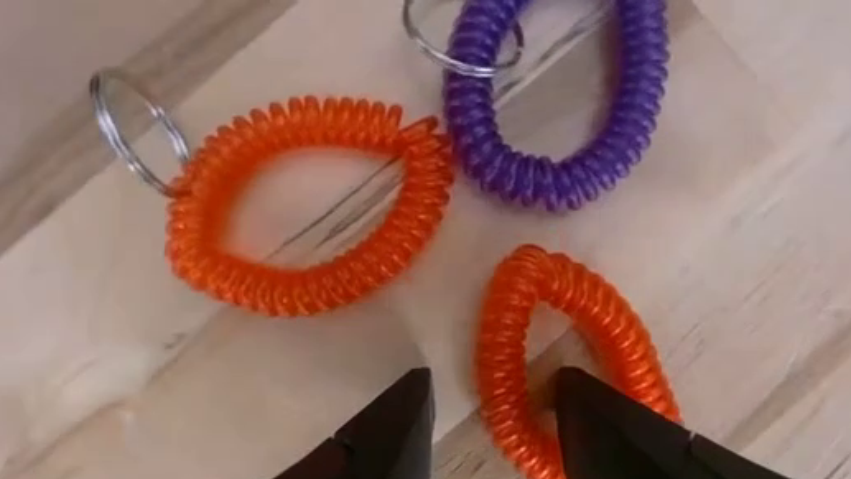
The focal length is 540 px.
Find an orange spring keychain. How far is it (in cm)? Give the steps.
Pixel: (344, 122)
Endpoints: (251, 308), (275, 103)
Apparent span = sqrt((275 - 251)^2 + (308 - 103)^2) = 206 px
Physical span: about 3.6 cm
Distance = focal length * physical span / apparent span = 540 * 3.6 / 206 = 9.4 cm
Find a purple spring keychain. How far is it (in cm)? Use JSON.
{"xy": [530, 180], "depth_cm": 9.6}
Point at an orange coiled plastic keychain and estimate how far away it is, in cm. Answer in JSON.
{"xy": [537, 277], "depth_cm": 9.6}
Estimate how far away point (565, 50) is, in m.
0.100
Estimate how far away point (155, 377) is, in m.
0.101
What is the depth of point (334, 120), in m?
0.094
